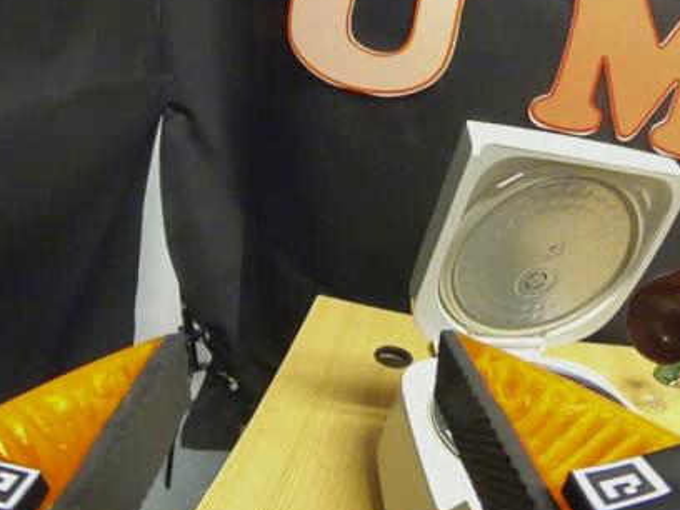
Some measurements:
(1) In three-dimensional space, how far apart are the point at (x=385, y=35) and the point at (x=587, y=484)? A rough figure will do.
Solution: 81 centimeters
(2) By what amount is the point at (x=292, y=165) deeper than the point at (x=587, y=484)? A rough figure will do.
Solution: 87 centimeters
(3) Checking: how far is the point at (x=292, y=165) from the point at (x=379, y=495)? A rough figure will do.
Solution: 66 centimeters
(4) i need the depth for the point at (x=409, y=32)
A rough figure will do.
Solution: 75 centimeters
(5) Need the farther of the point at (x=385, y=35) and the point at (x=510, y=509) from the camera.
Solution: the point at (x=385, y=35)
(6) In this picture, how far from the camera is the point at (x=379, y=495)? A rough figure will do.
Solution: 51 centimeters
